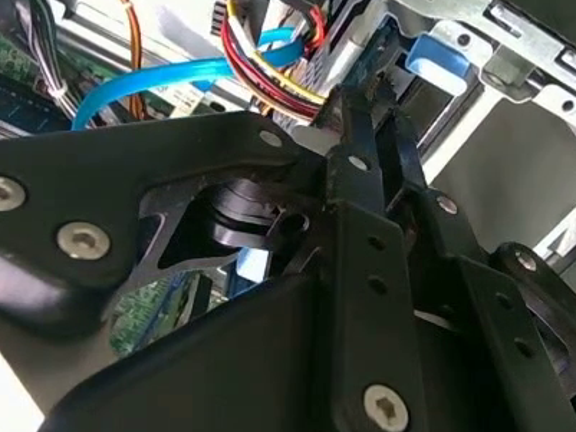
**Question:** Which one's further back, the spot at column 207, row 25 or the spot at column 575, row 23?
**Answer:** the spot at column 207, row 25

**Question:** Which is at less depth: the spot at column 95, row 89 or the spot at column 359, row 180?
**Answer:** the spot at column 359, row 180

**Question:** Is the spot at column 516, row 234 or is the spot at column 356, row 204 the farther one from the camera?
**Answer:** the spot at column 516, row 234

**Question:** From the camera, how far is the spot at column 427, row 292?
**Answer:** about 11 cm

